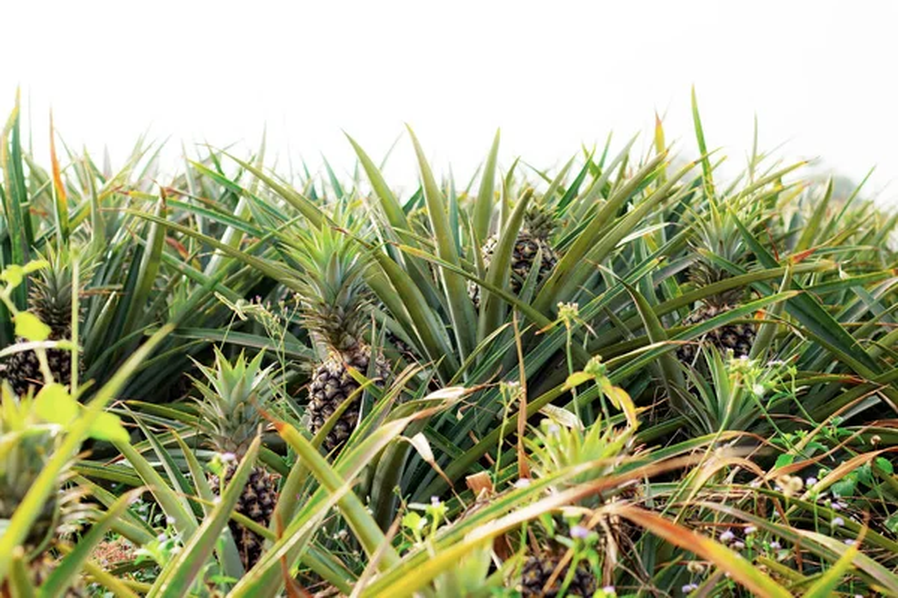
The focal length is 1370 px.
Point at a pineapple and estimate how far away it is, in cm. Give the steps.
Pixel: (336, 328)
Edge pixels: (330, 229), (341, 444)
Size in pixels = sqrt((341 - 330)**2 + (444 - 229)**2) = 215 px
Physical size ~ 30.6 cm
Depth = focal length * physical size / size in pixels = 1370 * 30.6 / 215 = 195.0 cm
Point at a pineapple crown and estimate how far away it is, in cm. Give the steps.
Pixel: (333, 286)
Edge pixels: (322, 226), (343, 352)
Size in pixels = sqrt((343 - 322)**2 + (352 - 226)**2) = 128 px
Physical size ~ 18.0 cm
Depth = focal length * physical size / size in pixels = 1370 * 18.0 / 128 = 192.7 cm
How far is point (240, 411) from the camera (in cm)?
172.0
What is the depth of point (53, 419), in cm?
128.0
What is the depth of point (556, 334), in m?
2.071
